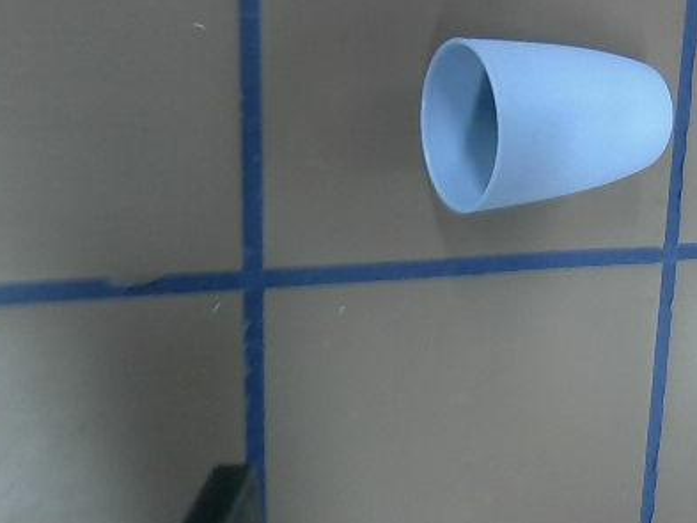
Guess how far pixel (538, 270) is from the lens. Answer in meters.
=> 0.449 meters from the camera.
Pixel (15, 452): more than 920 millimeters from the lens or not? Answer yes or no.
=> no
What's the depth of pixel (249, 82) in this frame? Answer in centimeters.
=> Estimated at 39.6 centimeters.
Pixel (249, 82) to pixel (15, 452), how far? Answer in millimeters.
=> It comes to 201 millimeters.
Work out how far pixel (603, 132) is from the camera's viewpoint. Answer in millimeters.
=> The camera is 384 millimeters from pixel (603, 132).
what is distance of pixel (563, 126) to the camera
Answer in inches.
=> About 14.6 inches.
